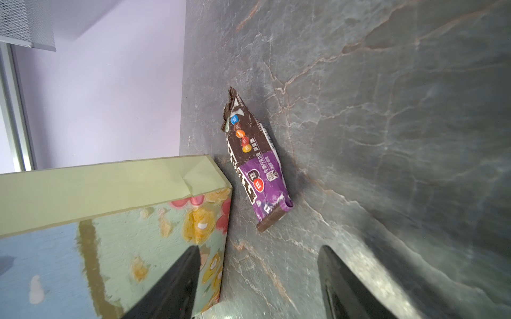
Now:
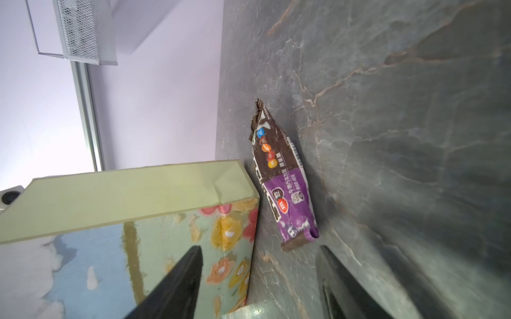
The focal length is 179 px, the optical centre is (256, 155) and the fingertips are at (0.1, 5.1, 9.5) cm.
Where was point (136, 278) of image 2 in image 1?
[96, 283]
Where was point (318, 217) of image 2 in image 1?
[290, 192]
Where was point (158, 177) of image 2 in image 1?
[117, 174]
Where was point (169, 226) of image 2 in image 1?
[135, 222]
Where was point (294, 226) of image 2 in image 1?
[270, 202]
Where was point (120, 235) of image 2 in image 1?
[74, 236]
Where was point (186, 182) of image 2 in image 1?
[152, 177]
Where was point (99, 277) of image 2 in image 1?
[46, 288]
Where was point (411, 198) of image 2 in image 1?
[365, 159]
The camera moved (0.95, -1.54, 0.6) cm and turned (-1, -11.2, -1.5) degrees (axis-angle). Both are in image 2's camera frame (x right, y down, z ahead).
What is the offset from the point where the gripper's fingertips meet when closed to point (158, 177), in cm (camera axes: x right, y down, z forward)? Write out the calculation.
Same point in image 1: (117, 174)
Lens distortion: small
With the camera's turn undone = (117, 174) rotated by (1, 11.2, 1.5) degrees = (166, 166)
Shift in y = 166 - 177 = -11 px
Pixels from centre = 166 - 155 = 11 px
Depth = (focal length × move down - pixels from centre × move ahead) / shift = (179 × (-1.54) - 11 × 0.6) / (-11) = (-275.66 - 6.6) / (-11) = -282.26 / (-11) = 25.7 cm
Right of the camera ≈ -14.2 cm
Down from the camera ≈ 3.0 cm
Offset = (right, down, depth) - fingertips = (-14.2, 3.0, 25.7) - (0.1, 5.1, 9.5) = (-14.3, -2.1, 16.2) cm
Between the fingers? no
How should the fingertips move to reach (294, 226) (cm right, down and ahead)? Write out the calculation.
Same point in image 1: (270, 202)
Lens distortion: small
With the camera's turn undone = (270, 202) rotated by (1, 11.2, 1.5) degrees = (305, 201)
Shift in y = 201 - 226 = -25 px
Pixels from centre = 201 - 155 = 46 px
Depth = (focal length × move down - pixels from centre × move ahead) / shift = (179 × (-1.54) - 46 × 0.6) / (-25) = (-275.66 - 27.6) / (-25) = -303.26 / (-25) = 12.1 cm
Right of the camera ≈ 2.6 cm
Down from the camera ≈ 4.5 cm
Offset = (right, down, depth) - fingertips = (2.6, 4.5, 12.1) - (0.1, 5.1, 9.5) = (2.5, -0.6, 2.6) cm
Between the fingers? no
